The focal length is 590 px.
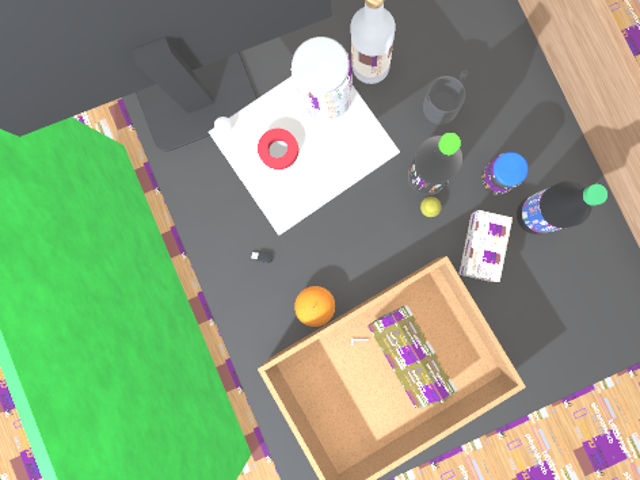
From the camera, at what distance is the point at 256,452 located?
1.933 m

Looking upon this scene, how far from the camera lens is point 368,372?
44.35 inches

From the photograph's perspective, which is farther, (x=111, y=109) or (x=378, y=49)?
(x=111, y=109)

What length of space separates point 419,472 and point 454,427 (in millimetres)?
998

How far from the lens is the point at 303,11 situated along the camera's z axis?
0.983 metres

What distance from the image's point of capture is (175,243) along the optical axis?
199.1 centimetres

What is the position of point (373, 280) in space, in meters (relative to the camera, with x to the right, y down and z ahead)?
(0.105, 0.077, 1.139)

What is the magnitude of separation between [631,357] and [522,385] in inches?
10.74

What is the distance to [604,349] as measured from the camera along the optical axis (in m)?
1.101

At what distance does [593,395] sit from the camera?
1.869 meters

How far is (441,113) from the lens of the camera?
1070 millimetres

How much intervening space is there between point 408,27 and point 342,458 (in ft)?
2.800

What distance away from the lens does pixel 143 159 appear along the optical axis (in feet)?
6.612

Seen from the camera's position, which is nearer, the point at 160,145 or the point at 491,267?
the point at 491,267

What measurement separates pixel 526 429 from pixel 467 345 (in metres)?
0.946

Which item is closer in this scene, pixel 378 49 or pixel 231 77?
pixel 378 49

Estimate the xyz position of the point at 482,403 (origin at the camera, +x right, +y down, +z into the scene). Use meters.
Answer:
(0.283, 0.284, 1.017)
